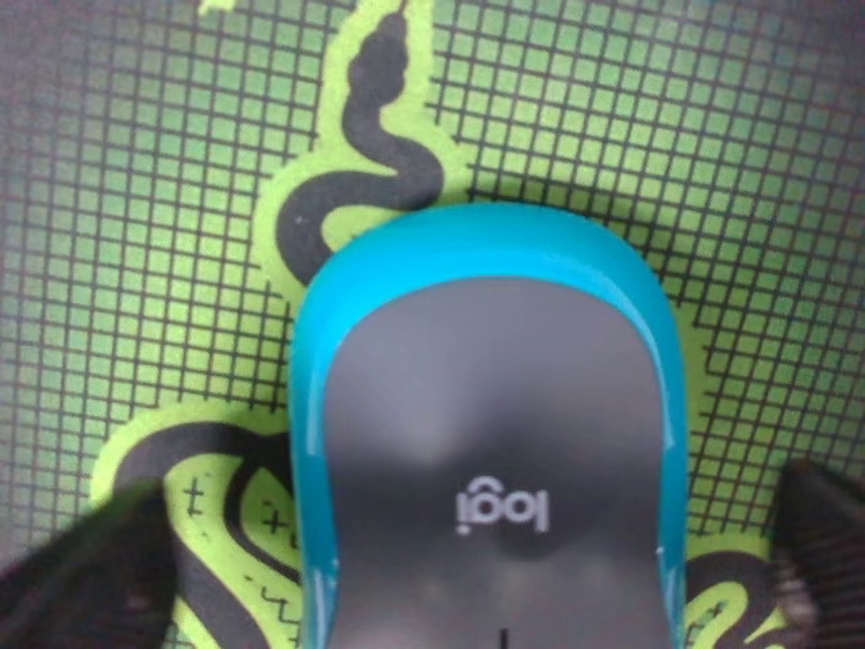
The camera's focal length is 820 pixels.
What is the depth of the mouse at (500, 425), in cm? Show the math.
Actual size: about 5.1 cm
Edge pixels: (291, 425), (685, 425)
Size in pixels = 685 - 291 = 394 px
Distance = focal length * actual size / size in pixels = 820 * 5.1 / 394 = 10.6 cm
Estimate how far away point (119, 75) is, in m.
0.119
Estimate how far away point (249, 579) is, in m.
0.142
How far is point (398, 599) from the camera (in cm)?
10.2
